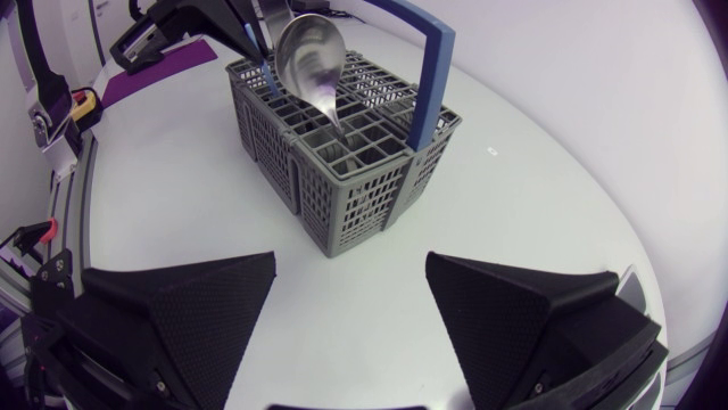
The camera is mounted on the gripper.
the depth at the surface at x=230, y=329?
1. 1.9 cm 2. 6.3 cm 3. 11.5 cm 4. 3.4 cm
2.
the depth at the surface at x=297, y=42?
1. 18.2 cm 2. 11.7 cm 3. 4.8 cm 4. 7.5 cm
2.
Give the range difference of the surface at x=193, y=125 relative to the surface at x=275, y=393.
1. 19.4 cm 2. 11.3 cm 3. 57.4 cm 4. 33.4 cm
1.
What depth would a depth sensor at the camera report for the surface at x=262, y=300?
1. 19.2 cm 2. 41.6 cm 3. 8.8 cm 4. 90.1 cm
3.
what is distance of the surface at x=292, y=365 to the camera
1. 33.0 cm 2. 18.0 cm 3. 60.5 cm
2.
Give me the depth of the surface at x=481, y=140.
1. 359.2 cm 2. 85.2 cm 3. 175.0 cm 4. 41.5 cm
4.
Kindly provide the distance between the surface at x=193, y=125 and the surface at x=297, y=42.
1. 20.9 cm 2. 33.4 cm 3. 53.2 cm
2.
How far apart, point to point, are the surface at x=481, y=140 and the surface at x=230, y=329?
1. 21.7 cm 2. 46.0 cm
2.
